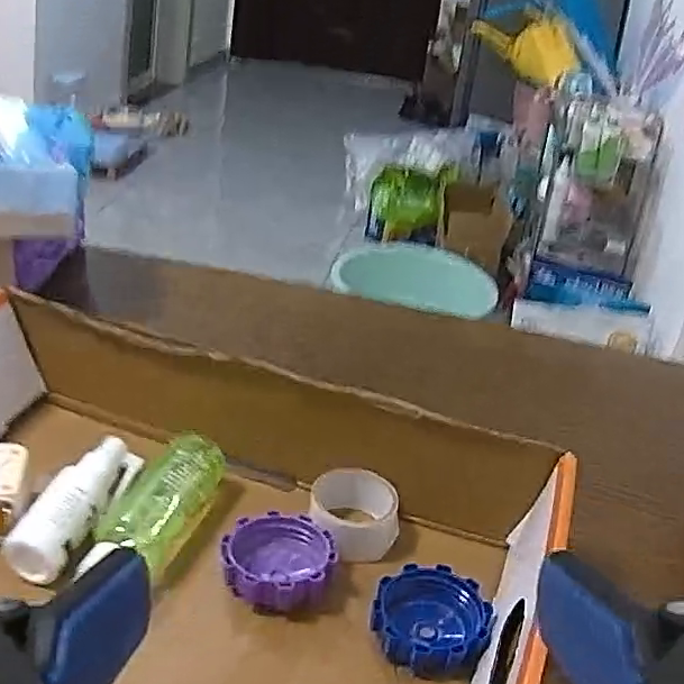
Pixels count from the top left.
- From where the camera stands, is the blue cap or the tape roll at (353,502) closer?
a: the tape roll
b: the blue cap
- b
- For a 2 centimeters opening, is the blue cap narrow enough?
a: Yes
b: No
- b
